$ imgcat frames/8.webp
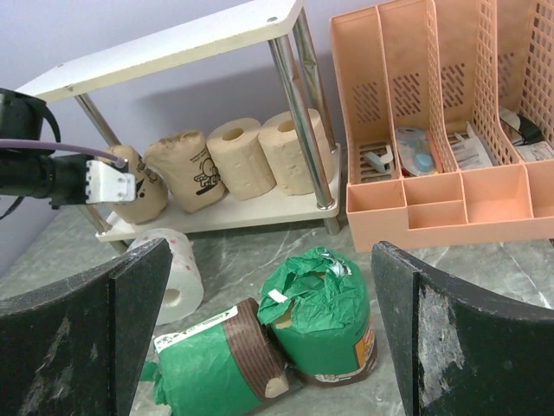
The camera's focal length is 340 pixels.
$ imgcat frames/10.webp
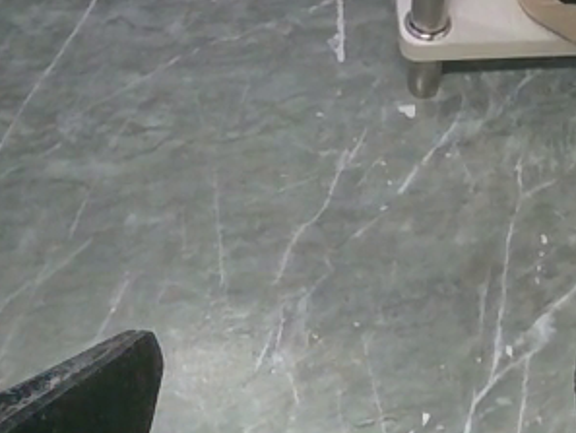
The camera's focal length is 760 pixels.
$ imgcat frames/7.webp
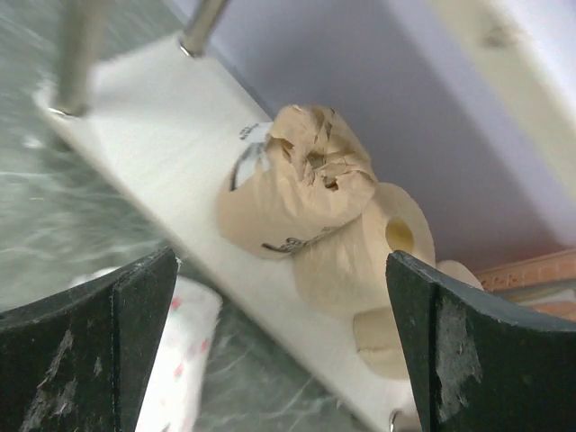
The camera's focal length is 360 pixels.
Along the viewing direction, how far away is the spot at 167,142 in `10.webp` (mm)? 547 mm, roughly.
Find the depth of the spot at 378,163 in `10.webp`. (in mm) 525 mm.
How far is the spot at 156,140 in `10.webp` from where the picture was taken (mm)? Its depth is about 548 mm.
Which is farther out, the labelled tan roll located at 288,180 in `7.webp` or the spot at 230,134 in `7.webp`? The spot at 230,134 in `7.webp` is further.
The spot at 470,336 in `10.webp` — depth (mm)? Close to 459 mm.
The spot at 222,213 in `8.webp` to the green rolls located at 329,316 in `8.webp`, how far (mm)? About 340 mm.
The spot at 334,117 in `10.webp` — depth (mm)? Close to 546 mm.
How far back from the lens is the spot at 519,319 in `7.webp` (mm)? The camera is 75 mm from the spot at 519,319 in `7.webp`.
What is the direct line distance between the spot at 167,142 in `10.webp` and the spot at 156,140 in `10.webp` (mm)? Around 8 mm.
